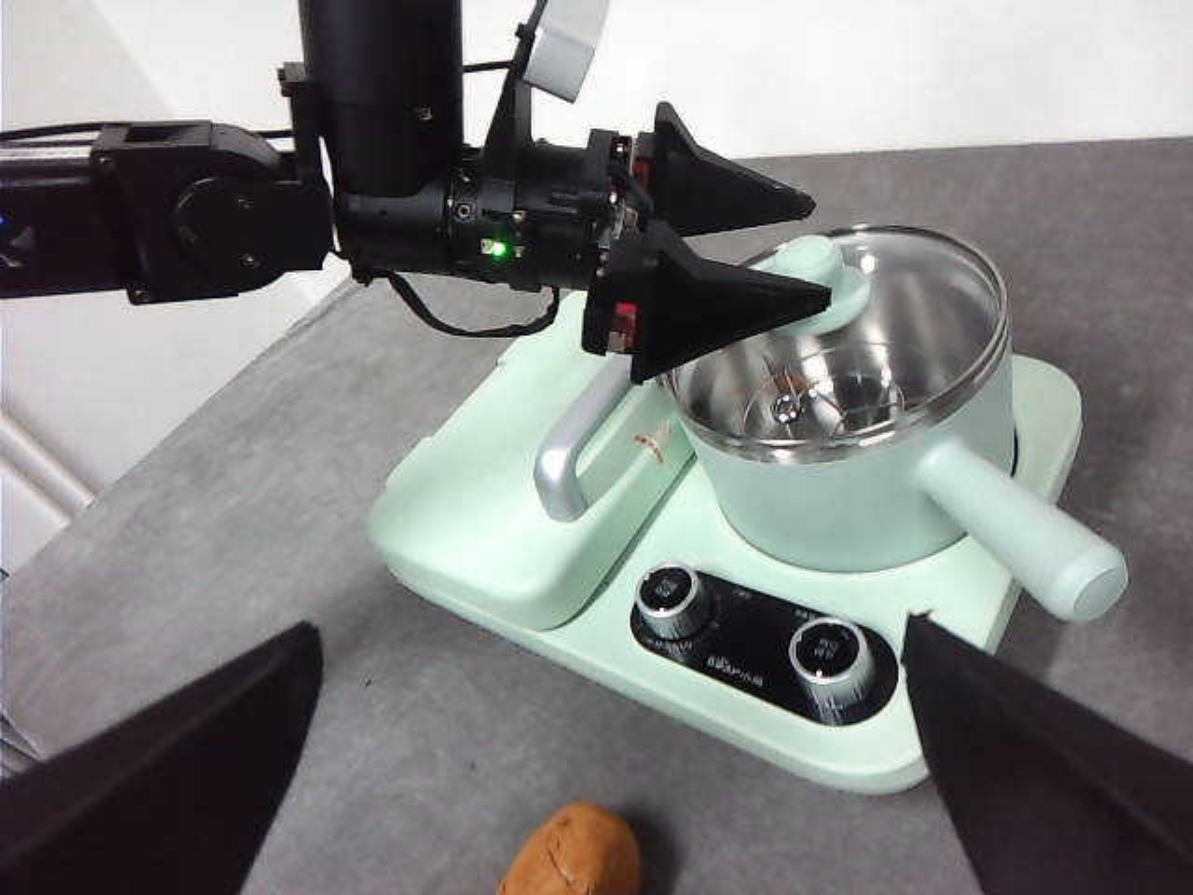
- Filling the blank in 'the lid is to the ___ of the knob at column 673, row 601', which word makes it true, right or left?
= right
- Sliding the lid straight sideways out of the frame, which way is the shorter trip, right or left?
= right
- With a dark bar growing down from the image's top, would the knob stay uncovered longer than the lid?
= yes
